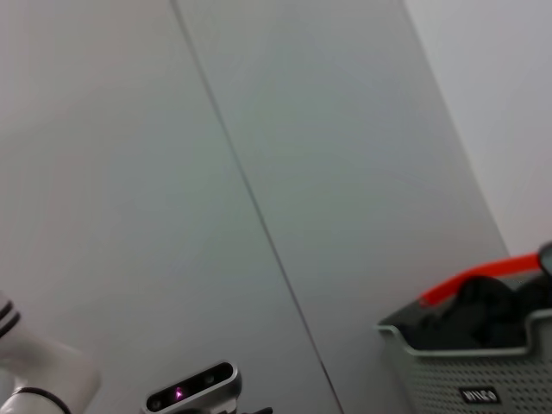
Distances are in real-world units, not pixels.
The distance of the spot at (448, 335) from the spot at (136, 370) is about 16.7 in.
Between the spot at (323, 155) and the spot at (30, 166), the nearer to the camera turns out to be the spot at (30, 166).
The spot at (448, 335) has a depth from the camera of 26.3 in.
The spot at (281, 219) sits 32.6 in from the camera.
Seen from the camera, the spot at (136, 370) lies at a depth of 28.9 in.
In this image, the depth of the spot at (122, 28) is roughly 31.8 in.
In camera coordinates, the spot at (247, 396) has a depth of 30.4 in.
